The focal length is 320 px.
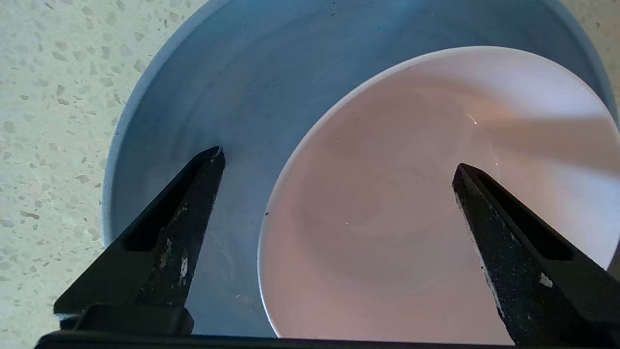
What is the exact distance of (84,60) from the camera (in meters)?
0.112

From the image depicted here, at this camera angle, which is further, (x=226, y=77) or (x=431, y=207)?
(x=431, y=207)

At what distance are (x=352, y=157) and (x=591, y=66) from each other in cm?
10.9

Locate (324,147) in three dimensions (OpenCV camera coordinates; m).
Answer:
(0.006, -0.012, 0.134)

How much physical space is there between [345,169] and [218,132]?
5.6cm

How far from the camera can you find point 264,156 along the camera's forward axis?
5.27 inches

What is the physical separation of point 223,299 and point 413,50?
136 mm

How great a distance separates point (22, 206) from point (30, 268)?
1.08 inches

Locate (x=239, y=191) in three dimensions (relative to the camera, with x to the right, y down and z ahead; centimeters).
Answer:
(-3.0, 0.7, 13.6)

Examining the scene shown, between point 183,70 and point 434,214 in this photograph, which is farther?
point 434,214

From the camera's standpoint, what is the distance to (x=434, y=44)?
0.424 ft

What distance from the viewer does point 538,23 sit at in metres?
0.127

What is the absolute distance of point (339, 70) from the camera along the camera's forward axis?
0.128 m

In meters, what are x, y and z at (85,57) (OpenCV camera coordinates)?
(-0.080, -0.042, 0.111)

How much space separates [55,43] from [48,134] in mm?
33

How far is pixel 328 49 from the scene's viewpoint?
0.123 metres

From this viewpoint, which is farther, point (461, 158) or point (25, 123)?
point (461, 158)

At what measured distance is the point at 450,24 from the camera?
0.413ft

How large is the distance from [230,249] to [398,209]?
0.082 meters

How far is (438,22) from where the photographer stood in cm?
12.5

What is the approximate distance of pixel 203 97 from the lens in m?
0.119
